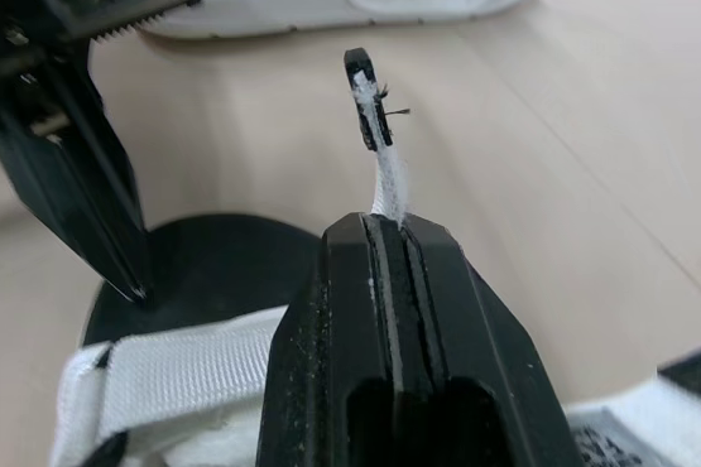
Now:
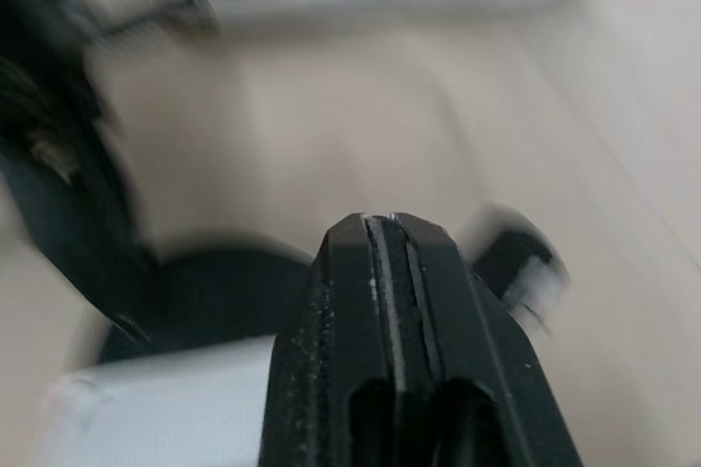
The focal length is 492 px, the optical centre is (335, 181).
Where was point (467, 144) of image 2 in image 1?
[438, 136]
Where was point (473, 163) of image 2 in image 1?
[445, 152]
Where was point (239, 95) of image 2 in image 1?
[219, 95]
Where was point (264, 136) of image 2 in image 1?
[247, 131]
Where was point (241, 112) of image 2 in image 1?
[223, 110]
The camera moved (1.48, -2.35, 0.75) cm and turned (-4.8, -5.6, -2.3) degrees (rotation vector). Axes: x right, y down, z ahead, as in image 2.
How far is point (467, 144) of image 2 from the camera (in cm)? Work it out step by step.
In image 1: (438, 136)
Lens distortion: small
Without the rotation = (438, 136) rotated by (4.8, 5.6, 2.3) degrees = (494, 98)
Disparity in y = 98 - 144 = -46 px
Pixels from centre = 98 - 181 = -83 px
Depth = (focal length · move down - pixels from centre · move ahead) / disparity = (492 · (-2.35) - (-83) · 0.75) / (-46) = (-1156.2 - (-62.25)) / (-46) = -1093.95 / (-46) = 23.8 cm
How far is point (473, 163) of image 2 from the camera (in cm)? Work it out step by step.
In image 1: (445, 152)
Lens distortion: small
Without the rotation = (445, 152) rotated by (4.8, 5.6, 2.3) degrees = (500, 115)
Disparity in y = 115 - 163 = -48 px
Pixels from centre = 115 - 181 = -66 px
Depth = (focal length · move down - pixels from centre · move ahead) / disparity = (492 · (-2.35) - (-66) · 0.75) / (-48) = (-1156.2 - (-49.5)) / (-48) = -1106.7 / (-48) = 23.1 cm
